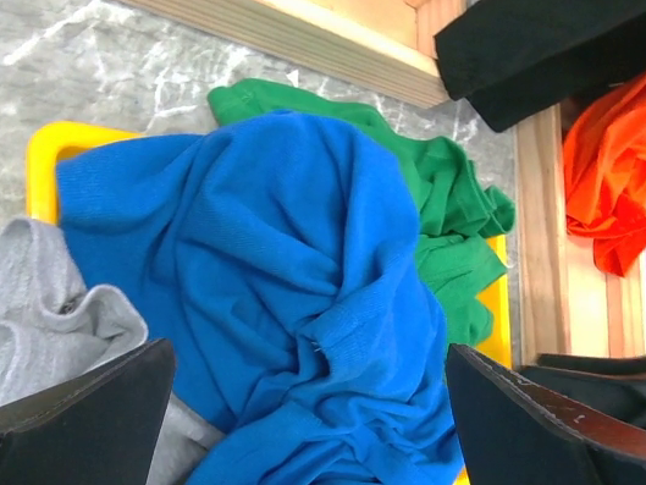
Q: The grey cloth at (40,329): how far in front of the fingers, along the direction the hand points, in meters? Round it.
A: That'd be 0.03 meters.
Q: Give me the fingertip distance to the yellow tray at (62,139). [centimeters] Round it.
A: The fingertips are 17 centimeters from the yellow tray at (62,139).
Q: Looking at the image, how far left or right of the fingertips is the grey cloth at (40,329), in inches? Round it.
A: Approximately 4 inches to the left.
